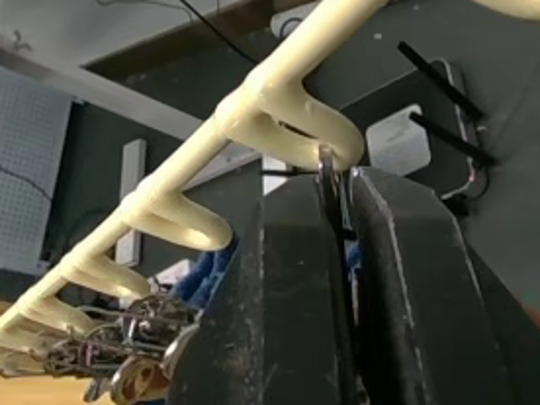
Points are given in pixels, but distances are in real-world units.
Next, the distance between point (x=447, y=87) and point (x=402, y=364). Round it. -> 1.02m
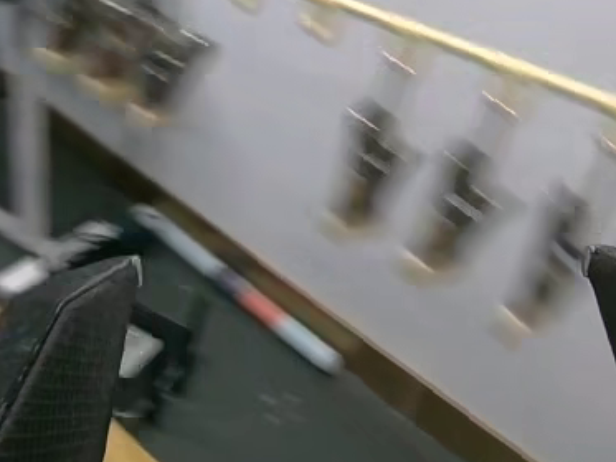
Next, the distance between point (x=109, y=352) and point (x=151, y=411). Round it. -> 1.02m
